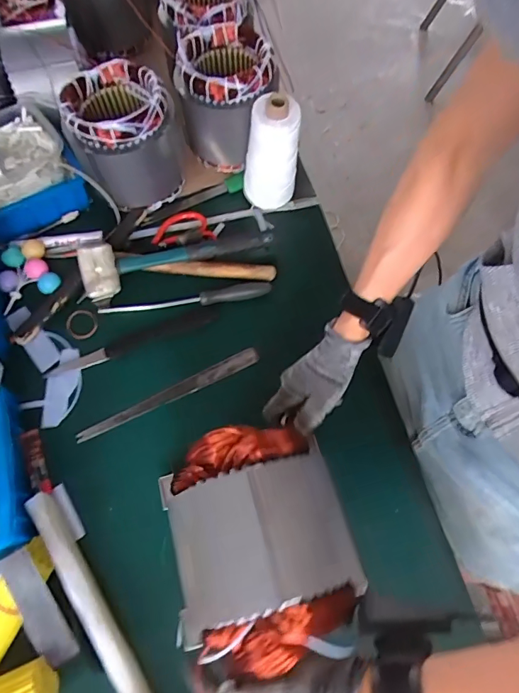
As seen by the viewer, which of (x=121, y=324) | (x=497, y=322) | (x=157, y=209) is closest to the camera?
(x=497, y=322)

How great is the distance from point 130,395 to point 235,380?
0.148m

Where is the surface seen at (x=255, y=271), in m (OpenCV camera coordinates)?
(-0.006, -0.109, 0.636)

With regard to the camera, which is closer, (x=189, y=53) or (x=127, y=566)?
(x=127, y=566)

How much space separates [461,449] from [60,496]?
47.9 cm

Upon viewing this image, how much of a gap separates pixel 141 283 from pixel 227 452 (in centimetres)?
34.2

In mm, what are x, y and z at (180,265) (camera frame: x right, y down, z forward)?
(-115, -118, 634)

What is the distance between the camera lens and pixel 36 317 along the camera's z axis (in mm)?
616

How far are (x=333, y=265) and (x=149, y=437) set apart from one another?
0.352 meters

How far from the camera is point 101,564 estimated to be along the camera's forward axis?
0.504 meters

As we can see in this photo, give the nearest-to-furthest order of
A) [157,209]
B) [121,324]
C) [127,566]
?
[127,566], [121,324], [157,209]

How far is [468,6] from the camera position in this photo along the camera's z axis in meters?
2.195

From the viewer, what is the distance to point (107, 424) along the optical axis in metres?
0.564

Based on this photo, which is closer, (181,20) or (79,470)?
(79,470)

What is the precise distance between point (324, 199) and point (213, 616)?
161.4cm

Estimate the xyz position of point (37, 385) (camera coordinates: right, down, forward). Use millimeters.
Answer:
(-294, 52, 577)

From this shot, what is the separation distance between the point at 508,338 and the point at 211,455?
263 mm

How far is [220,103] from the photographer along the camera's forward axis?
61.7cm

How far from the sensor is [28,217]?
2.149ft

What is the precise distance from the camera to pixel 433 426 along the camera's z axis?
0.536 m

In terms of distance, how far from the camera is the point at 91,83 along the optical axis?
0.589 metres

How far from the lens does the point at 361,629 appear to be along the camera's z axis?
35.0 cm

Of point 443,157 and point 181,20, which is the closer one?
point 443,157
